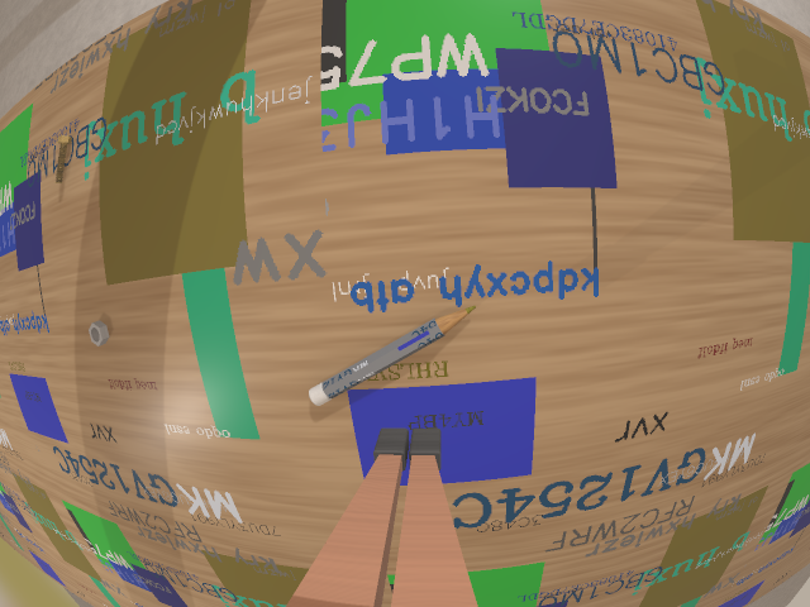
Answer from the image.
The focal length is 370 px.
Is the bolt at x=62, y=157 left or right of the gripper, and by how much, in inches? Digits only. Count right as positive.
-8.9
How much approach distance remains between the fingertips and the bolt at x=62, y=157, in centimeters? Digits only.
3.9
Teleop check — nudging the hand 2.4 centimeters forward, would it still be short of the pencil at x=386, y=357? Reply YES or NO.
YES
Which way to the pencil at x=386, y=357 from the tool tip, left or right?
left
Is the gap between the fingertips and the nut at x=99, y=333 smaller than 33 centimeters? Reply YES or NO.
YES
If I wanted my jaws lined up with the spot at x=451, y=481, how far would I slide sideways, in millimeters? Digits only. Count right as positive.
15
